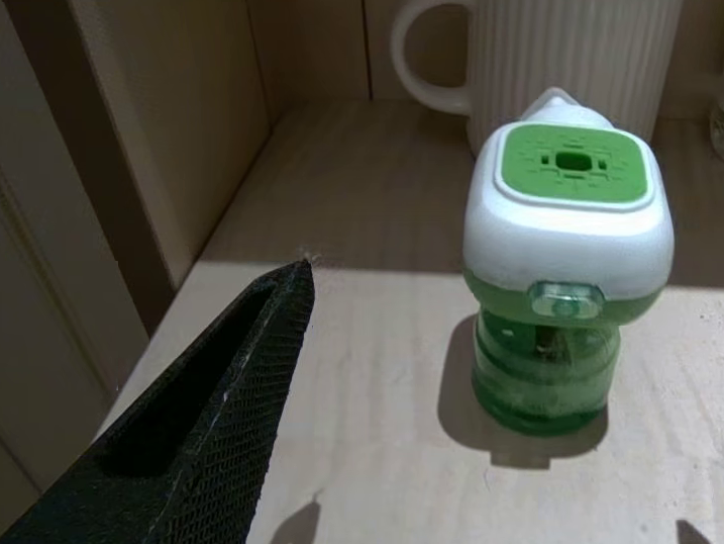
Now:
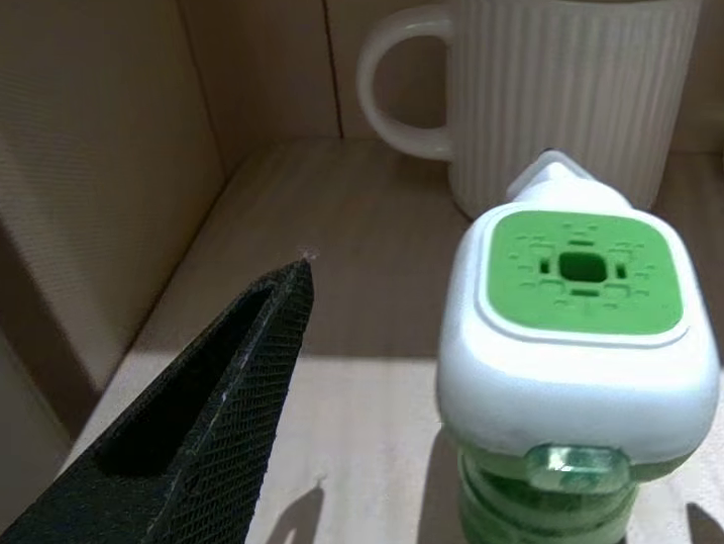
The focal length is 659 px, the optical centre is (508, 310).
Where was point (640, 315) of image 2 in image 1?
[615, 191]
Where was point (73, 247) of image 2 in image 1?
[164, 164]
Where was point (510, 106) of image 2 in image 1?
[522, 64]
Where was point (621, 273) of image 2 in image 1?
[602, 166]
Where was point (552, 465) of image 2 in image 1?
[546, 295]
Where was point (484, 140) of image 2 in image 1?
[499, 93]
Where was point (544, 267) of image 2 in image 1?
[544, 160]
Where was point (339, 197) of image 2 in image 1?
[371, 147]
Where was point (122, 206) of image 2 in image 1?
[198, 138]
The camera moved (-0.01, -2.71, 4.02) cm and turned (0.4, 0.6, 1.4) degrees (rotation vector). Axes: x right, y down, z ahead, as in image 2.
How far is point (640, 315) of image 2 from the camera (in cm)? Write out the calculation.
Match in image 1: (615, 191)
Lens distortion: small
Without the rotation = (615, 191) rotated by (-0.4, -0.6, -1.4) degrees = (605, 193)
Shift in y = 193 - 315 = -122 px
Pixels from centre = 193 - 310 = -117 px
Depth = (focal length · move down - pixels from centre · move ahead) / shift = (659 · (-2.71) - (-117) · 4.02) / (-122) = (-1785.89 - (-470.34)) / (-122) = -1315.55 / (-122) = 10.8 cm
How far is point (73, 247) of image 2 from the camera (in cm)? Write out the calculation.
Match in image 1: (164, 164)
Lens distortion: small
Without the rotation = (164, 164) rotated by (-0.4, -0.6, -1.4) degrees = (152, 177)
Shift in x = 152 - 73 = 79 px
Pixels from centre = 152 - 508 = -356 px
Depth = (focal length · move right - pixels from centre · move ahead) / shift = (659 · (-0.01) - (-356) · 4.02) / 79 = (-6.59 - (-1431.12)) / 79 = 1424.53 / 79 = 18.0 cm
